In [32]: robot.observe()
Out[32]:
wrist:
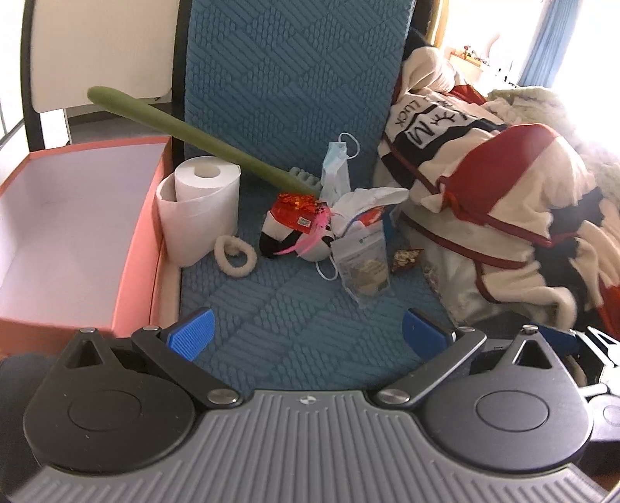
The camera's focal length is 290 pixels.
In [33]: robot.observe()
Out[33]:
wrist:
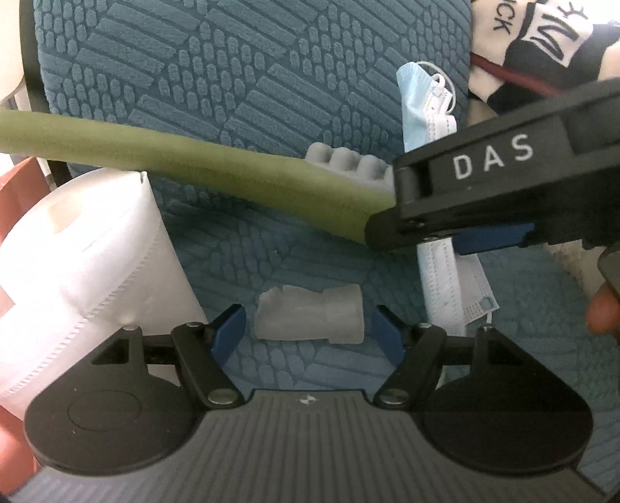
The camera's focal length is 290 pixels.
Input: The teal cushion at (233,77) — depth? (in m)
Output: 0.171
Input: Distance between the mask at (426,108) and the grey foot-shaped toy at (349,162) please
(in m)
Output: 0.055
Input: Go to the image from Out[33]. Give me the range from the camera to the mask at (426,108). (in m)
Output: 0.125
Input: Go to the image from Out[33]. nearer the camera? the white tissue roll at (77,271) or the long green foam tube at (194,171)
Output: white tissue roll
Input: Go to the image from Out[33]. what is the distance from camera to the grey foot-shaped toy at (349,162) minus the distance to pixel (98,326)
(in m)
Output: 0.075
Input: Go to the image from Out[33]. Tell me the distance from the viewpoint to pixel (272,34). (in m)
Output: 0.161
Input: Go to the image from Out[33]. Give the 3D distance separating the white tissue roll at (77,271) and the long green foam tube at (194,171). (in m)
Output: 0.078
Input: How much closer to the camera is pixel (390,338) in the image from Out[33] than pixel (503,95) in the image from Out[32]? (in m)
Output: 0.565
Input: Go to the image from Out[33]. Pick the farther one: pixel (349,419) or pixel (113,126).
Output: pixel (113,126)
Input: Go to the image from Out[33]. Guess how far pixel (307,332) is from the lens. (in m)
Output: 0.164
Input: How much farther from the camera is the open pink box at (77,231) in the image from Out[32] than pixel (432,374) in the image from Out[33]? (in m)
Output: 0.299
